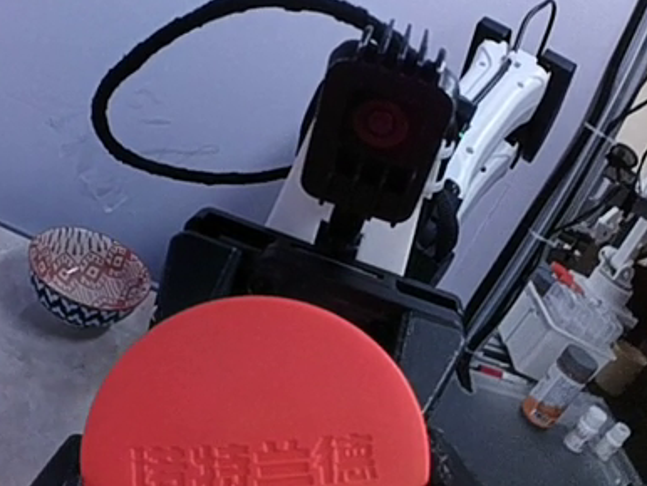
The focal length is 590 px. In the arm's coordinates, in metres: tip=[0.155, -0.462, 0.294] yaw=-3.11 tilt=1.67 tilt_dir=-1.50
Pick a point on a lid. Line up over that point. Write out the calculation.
Lid: pixel (255, 436)
Going straight down, the gripper lands at: (252, 461)
Offset right in the picture ≈ -0.007 m
Offset up in the picture ≈ -0.014 m (measured in the arm's xy plane; from this camera angle, the point appears above the landing spot)
Picture right, in the arm's axes = (cos(yaw), sin(yaw)) = (cos(-3.11), sin(-3.11)) = (-1.000, -0.032)
Picture up, in the arm's axes = (-sin(yaw), cos(yaw)) = (0.032, -1.000)
Move = offset right × picture right + offset up × picture up = -0.007 × (-1.000, -0.032) + (-0.014) × (0.032, -1.000) = (0.007, 0.014) m
New position = tip + move = (0.155, -0.462) + (0.007, 0.014) = (0.162, -0.448) m
Distance to move = √(0.007² + 0.014²) = 0.016 m
Lined up to begin with (within 0.02 m)? 0.016 < 0.02, so yes
